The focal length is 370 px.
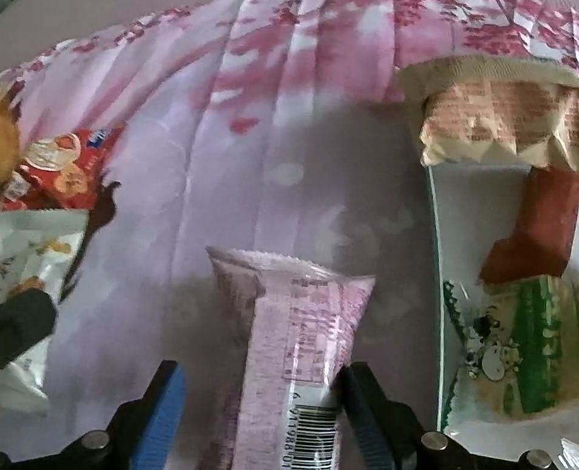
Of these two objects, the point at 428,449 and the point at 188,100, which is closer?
the point at 428,449

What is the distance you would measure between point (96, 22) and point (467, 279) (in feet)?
1.581

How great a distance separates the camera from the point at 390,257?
15.5 centimetres

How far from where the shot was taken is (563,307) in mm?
96

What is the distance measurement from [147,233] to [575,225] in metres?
0.201

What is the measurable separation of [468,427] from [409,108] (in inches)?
5.06

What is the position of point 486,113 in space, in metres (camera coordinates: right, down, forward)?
(0.074, -0.047, 0.121)

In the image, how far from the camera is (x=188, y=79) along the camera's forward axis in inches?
9.22

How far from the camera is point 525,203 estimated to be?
0.137 meters

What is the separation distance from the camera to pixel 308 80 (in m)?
0.211

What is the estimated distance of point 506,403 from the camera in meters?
0.097

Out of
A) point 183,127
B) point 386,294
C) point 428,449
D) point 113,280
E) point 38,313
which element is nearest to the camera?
point 428,449

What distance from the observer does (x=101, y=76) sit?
0.264 metres

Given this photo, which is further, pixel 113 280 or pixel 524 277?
pixel 113 280

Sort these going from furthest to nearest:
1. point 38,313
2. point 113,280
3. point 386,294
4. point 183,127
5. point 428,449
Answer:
point 183,127 > point 113,280 > point 386,294 > point 38,313 > point 428,449

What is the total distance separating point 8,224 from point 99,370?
0.086m

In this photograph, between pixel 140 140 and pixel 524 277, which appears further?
pixel 140 140

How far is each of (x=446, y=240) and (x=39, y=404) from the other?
180 millimetres

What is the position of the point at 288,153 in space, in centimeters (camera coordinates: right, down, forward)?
(0.0, -4.2, 18.8)

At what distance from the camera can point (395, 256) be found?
0.155 meters

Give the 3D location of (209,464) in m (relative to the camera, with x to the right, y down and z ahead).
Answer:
(-0.023, 0.070, 0.096)

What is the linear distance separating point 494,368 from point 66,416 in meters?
0.193

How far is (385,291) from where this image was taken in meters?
0.149
